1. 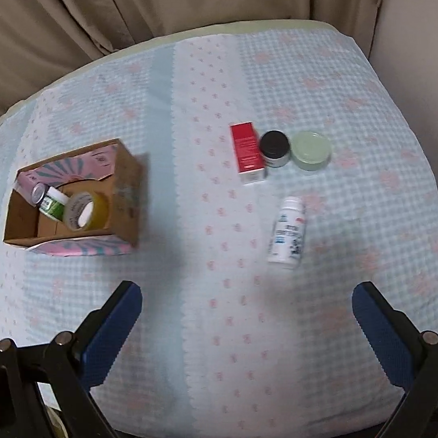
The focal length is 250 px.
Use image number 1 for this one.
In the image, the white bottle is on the right.
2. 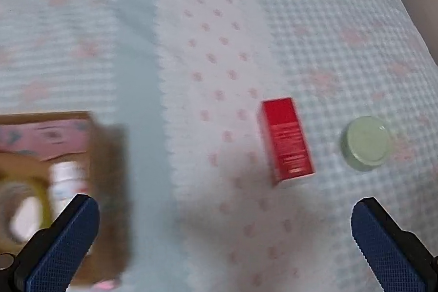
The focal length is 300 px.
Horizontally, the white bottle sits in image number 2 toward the left.
